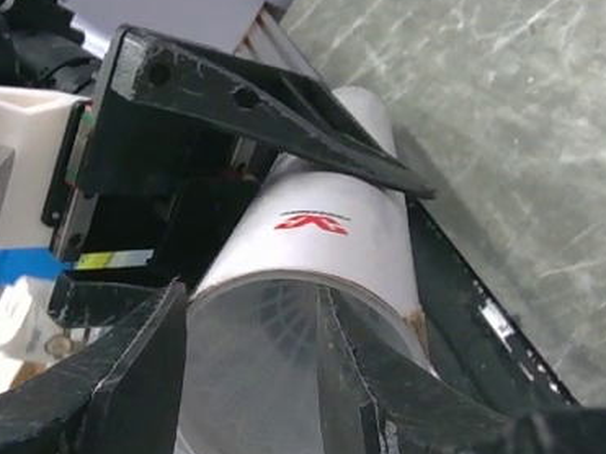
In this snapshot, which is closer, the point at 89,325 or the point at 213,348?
the point at 213,348

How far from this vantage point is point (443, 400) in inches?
3.23

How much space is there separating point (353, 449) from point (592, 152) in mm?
368

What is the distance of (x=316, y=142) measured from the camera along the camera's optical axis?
0.769 ft

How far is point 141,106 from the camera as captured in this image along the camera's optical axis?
0.745 feet

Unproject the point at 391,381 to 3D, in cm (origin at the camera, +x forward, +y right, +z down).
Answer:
(8.9, 1.2, 2.1)

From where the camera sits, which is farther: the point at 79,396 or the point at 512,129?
the point at 512,129

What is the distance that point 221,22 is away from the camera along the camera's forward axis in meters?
0.768

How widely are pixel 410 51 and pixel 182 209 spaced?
0.349 metres

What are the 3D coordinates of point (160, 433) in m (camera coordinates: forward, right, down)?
(0.114, -0.026, 0.037)

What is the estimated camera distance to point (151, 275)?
0.841 ft

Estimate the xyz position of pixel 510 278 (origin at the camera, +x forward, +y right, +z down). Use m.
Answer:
(0.420, 0.133, 0.033)

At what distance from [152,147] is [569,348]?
27.1 cm

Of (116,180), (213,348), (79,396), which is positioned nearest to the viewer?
(79,396)

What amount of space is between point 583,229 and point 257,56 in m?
0.476

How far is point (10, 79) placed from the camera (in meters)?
0.266

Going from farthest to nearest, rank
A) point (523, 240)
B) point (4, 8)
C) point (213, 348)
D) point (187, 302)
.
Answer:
point (523, 240), point (4, 8), point (213, 348), point (187, 302)

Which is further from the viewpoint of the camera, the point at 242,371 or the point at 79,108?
the point at 79,108

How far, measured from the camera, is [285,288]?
7.78 inches

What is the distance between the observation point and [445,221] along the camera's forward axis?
475 mm

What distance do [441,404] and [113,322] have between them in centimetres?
18.8

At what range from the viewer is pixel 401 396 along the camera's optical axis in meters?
0.084

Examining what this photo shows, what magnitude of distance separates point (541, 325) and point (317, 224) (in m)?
0.258
